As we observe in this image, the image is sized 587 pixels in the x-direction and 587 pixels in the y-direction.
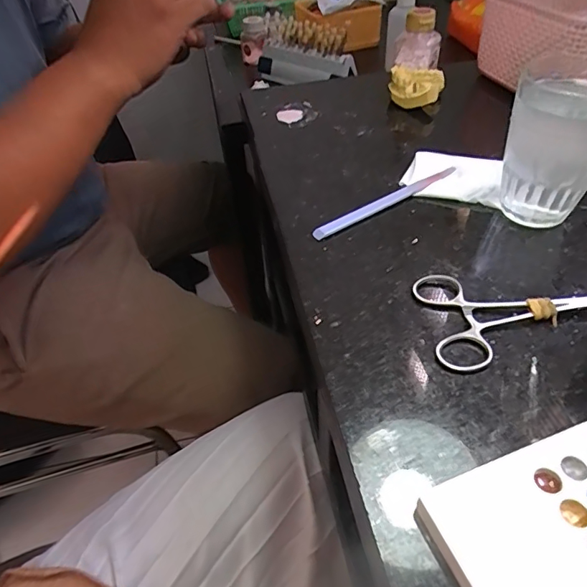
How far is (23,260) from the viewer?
571 mm

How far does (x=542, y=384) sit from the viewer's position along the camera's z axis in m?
0.232

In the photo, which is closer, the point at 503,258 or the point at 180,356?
the point at 503,258

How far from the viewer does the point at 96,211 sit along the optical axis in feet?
2.130

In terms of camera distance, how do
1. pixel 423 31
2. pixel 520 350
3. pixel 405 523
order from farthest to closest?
pixel 423 31
pixel 520 350
pixel 405 523

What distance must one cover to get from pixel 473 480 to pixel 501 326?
0.100m

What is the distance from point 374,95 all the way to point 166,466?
43.7cm

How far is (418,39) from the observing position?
1.641ft

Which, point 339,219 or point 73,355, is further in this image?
point 73,355

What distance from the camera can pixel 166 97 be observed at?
1.044 metres

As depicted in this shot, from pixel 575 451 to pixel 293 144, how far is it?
0.350 m

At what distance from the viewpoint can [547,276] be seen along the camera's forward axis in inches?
11.43

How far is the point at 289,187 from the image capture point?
37.7 centimetres

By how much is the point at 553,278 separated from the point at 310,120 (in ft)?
0.961

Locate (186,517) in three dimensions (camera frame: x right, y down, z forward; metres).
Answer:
(-0.080, 0.168, 0.346)

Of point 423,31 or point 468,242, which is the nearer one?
point 468,242

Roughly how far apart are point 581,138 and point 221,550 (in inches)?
14.38

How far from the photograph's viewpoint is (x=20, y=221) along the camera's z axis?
0.335 metres

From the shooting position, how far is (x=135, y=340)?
20.47 inches

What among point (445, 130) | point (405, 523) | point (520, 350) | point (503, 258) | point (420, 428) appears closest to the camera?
point (405, 523)

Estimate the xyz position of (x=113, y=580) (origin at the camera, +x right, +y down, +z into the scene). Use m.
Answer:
(-0.125, 0.200, 0.321)

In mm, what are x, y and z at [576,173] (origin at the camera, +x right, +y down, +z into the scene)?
(178, -75, 288)

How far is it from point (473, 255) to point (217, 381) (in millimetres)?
305
